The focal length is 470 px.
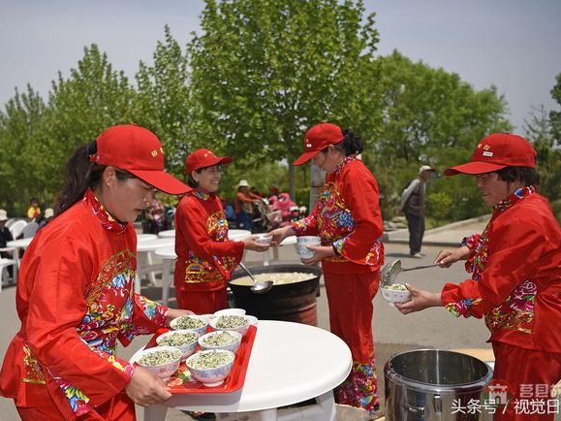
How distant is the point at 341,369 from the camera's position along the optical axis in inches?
83.2

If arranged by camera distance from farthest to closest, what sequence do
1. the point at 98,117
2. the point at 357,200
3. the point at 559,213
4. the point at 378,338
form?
the point at 98,117 → the point at 559,213 → the point at 378,338 → the point at 357,200

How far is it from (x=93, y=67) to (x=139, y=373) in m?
26.0

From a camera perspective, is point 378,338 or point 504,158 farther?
point 378,338

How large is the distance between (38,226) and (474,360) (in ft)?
35.5

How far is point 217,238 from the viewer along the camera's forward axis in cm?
382

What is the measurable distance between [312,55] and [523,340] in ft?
44.7

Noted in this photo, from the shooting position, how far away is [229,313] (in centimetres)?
264

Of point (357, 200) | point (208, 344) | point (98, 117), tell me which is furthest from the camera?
point (98, 117)

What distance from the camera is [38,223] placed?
11201mm

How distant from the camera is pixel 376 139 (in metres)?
17.4

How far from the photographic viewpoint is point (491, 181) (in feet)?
7.88

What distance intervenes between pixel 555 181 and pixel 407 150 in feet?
87.6

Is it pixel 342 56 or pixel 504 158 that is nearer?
pixel 504 158

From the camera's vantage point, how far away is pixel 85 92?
2382 cm

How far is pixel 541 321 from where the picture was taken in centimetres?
220

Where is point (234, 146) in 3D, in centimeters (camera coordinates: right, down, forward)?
(-154, -215, 1605)

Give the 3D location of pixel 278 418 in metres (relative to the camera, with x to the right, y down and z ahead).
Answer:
(-0.01, 1.08, 2.46)

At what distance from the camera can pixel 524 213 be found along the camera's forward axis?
2188mm

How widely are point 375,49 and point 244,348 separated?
51.6ft

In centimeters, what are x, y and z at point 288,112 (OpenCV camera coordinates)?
(25, -320, 1544)

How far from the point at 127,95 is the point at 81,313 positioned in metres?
23.1

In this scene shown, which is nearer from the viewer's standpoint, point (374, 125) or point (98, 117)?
point (374, 125)
